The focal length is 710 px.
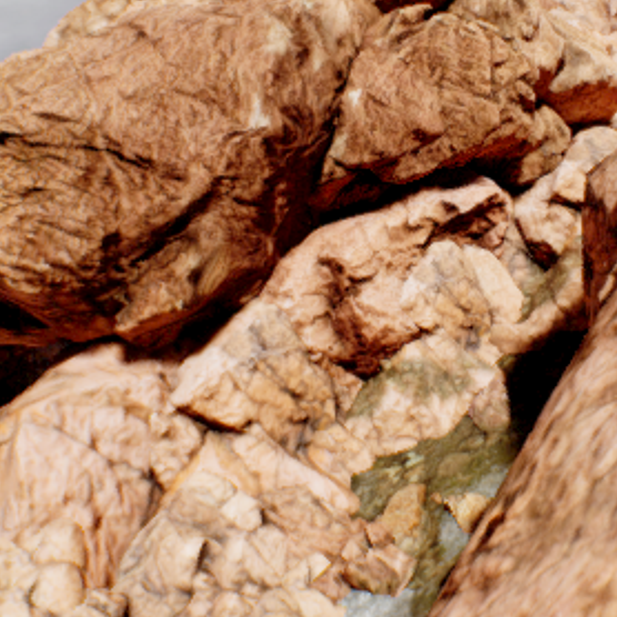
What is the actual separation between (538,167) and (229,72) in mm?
24168

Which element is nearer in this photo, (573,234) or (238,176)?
(238,176)

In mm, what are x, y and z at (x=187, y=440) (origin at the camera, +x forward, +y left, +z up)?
(37768, 5537, -6003)

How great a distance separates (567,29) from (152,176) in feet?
113

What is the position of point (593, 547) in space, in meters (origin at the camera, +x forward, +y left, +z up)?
(7.14, -2.81, -2.30)

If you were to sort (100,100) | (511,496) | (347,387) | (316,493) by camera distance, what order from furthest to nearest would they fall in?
1. (347,387)
2. (316,493)
3. (100,100)
4. (511,496)

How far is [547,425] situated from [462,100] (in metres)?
33.9

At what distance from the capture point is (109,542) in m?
34.7

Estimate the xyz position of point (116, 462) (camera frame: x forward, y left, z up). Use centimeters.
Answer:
(3635, 841, -660)

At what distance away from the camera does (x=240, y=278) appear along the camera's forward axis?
38.6m

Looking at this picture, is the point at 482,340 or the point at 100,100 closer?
the point at 100,100

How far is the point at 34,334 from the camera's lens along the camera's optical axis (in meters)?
39.8

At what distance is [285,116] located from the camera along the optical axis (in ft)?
116

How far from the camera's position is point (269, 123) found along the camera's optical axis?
34.7 metres

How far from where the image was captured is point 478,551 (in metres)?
8.79

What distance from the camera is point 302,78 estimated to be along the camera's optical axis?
37320 mm

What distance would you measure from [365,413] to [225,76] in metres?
19.7

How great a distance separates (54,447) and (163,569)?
683 centimetres

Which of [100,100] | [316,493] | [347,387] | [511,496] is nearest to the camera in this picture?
[511,496]

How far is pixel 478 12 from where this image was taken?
42976mm

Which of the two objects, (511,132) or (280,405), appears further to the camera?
(511,132)

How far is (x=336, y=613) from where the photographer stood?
102 ft

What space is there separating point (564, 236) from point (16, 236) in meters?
31.2
